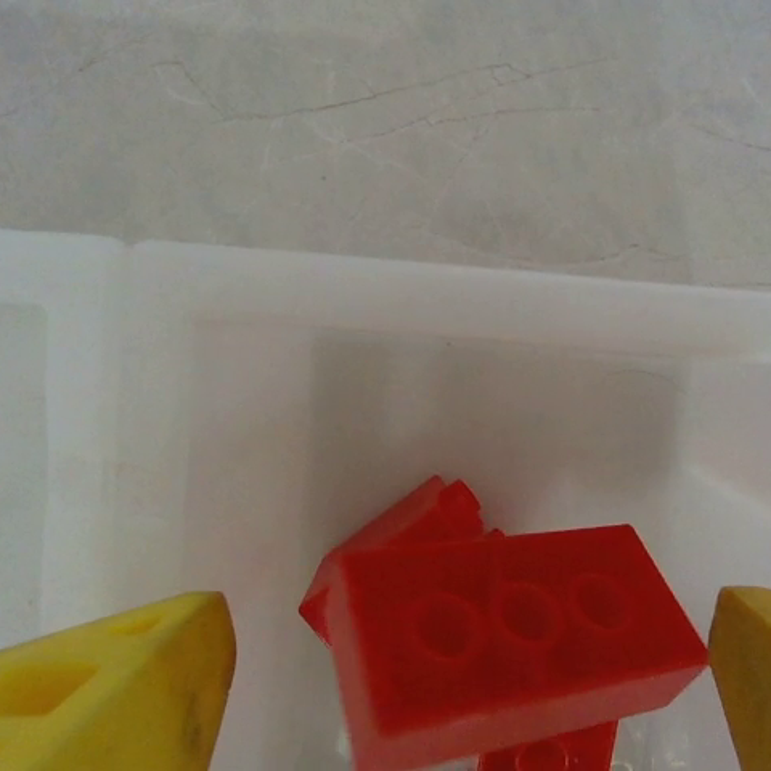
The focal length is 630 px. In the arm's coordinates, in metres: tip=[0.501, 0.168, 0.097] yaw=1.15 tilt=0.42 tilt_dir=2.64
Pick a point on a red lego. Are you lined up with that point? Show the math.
Red lego: pixel (437, 513)
Spot straight below the gripper: (461, 533)
Gap right in the picture ≈ -0.006 m
Gap up in the picture ≈ 0.005 m
Picture right, in the arm's axes = (cos(yaw), sin(yaw)) = (cos(1.15), sin(1.15)) = (0.408, 0.913)
Picture up, in the arm's axes = (-sin(yaw), cos(yaw)) = (-0.913, 0.408)
Move = gap right × picture right + gap up × picture up = -0.006 × (0.408, 0.913) + 0.005 × (-0.913, 0.408) = (-0.007, -0.003) m
Goal = tip + move = (0.501, 0.168) + (-0.007, -0.003) = (0.494, 0.165) m
Distance to move = √((-0.007)² + (-0.003)²) = 0.008 m
Lined up (within 0.02 m)? 0.008 < 0.02, so yes
